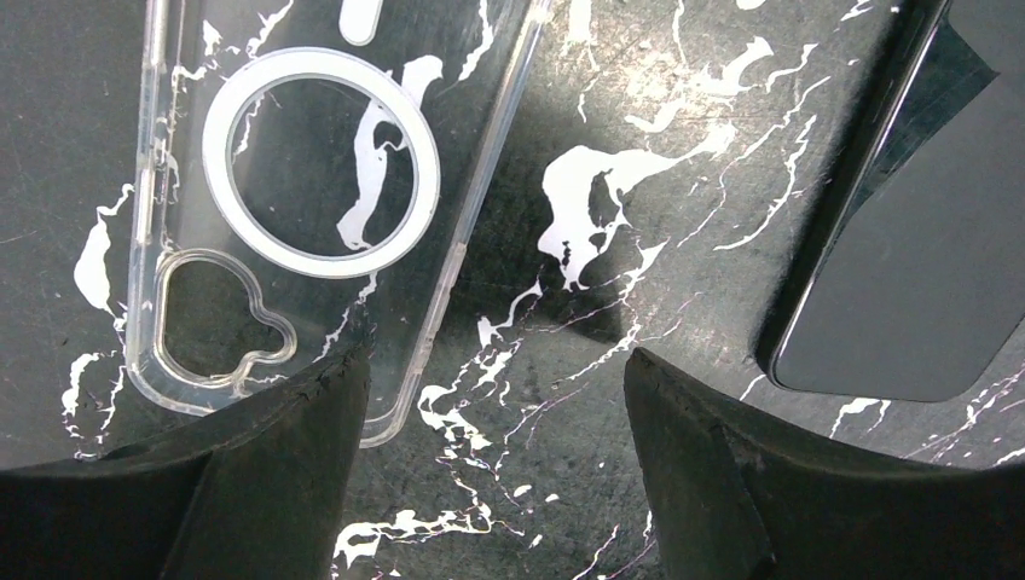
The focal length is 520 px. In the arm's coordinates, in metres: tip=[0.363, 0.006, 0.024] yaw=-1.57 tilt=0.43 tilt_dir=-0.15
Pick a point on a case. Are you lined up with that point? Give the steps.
Case: at (329, 105)
Where the gripper would land: (493, 345)
Offset right in the image: about -0.038 m
Offset up in the image: about 0.068 m
Image right, in the arm's axes = (cos(yaw), sin(yaw)) = (cos(-1.57), sin(-1.57)) = (0.001, -1.000)
Image up, in the arm's axes = (-sin(yaw), cos(yaw)) = (1.000, 0.001)
Move = offset right * image right + offset up * image up = -0.038 * (0.001, -1.000) + 0.068 * (1.000, 0.001) = (0.068, 0.038) m
Goal = tip + move = (0.363, 0.006) + (0.068, 0.038) = (0.431, 0.044) m
Distance to move = sqrt(0.068^2 + 0.038^2) = 0.078 m
Lined up (within 0.02 m)? 0.078 >= 0.02, so no
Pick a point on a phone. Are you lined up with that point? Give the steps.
Phone: at (898, 311)
Where the gripper would land: (493, 345)
Offset right in the image: about 0.116 m
Offset up in the image: about 0.013 m
Image right, in the arm's axes = (cos(yaw), sin(yaw)) = (cos(-1.57), sin(-1.57)) = (0.001, -1.000)
Image up, in the arm's axes = (-sin(yaw), cos(yaw)) = (1.000, 0.001)
Move = offset right * image right + offset up * image up = 0.116 * (0.001, -1.000) + 0.013 * (1.000, 0.001) = (0.013, -0.116) m
Goal = tip + move = (0.363, 0.006) + (0.013, -0.116) = (0.376, -0.110) m
Distance to move = sqrt(0.013^2 + (-0.116)^2) = 0.117 m
Lined up (within 0.02 m)? 0.117 >= 0.02, so no
